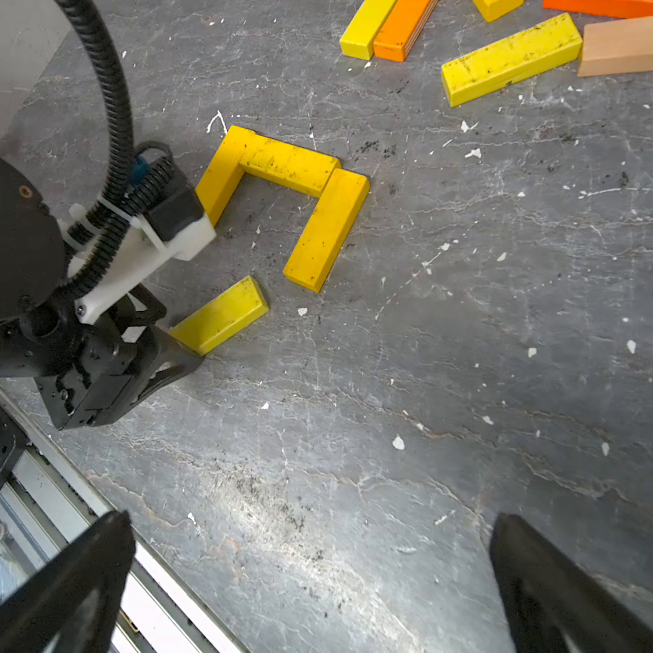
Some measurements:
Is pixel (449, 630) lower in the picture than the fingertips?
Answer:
Yes.
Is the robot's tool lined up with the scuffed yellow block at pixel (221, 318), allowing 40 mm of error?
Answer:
No.
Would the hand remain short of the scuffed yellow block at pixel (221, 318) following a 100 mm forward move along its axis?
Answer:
Yes.
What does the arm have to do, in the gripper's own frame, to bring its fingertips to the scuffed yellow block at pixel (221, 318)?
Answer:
Left 78 mm, down 51 mm, forward 206 mm.
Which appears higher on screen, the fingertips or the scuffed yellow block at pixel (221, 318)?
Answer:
The scuffed yellow block at pixel (221, 318).
